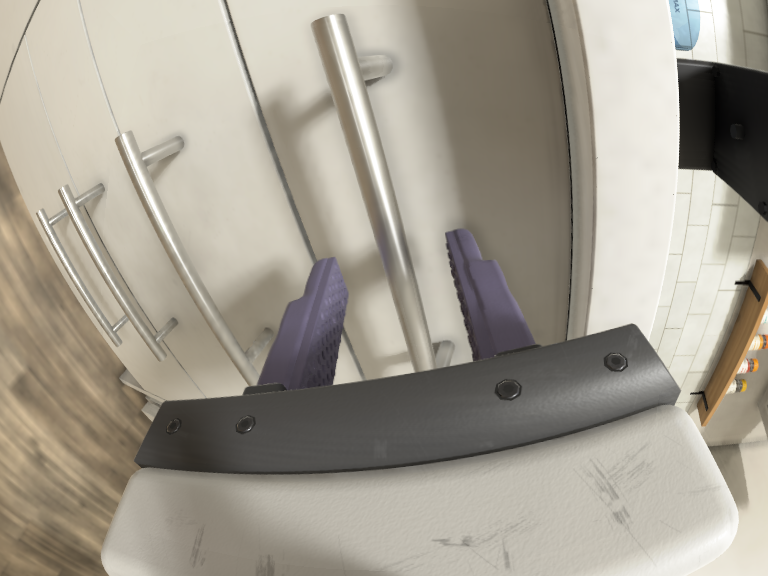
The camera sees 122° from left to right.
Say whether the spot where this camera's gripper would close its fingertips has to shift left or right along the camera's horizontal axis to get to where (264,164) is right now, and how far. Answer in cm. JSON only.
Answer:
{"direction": "left", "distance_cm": 7.1}

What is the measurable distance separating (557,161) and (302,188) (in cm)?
12.8

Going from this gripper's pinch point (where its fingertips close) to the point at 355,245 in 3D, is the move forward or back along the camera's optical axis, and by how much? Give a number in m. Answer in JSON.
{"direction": "forward", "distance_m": 0.044}

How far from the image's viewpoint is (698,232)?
1.875ft

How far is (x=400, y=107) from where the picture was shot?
0.142m

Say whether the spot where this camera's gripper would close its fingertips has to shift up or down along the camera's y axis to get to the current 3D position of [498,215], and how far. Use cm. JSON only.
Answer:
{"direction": "up", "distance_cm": 2.3}

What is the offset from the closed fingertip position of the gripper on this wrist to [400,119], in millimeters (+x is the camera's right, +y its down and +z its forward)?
(3, -63, -7)

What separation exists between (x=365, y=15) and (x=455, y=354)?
192mm

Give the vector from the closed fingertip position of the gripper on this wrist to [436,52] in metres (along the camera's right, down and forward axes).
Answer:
(0.017, -0.084, -0.030)

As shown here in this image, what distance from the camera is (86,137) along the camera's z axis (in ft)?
0.739

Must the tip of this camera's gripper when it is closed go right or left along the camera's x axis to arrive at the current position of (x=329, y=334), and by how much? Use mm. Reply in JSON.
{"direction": "left", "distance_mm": 23}

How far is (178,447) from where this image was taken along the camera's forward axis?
0.062 metres

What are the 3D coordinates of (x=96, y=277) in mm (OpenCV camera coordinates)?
(-391, -14, 380)

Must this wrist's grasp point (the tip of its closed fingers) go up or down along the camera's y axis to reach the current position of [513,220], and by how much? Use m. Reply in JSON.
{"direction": "up", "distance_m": 0.021}

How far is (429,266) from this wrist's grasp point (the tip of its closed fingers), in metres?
0.040

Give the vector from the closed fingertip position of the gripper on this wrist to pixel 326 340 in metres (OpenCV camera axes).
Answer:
(-0.024, 0.028, -0.034)

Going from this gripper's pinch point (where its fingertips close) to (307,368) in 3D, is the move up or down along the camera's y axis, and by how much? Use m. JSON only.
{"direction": "down", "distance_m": 0.033}

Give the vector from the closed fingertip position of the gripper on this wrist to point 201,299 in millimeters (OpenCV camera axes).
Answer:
(-123, 18, 61)

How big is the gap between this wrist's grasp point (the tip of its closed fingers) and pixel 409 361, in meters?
0.107

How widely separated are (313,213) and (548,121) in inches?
5.06
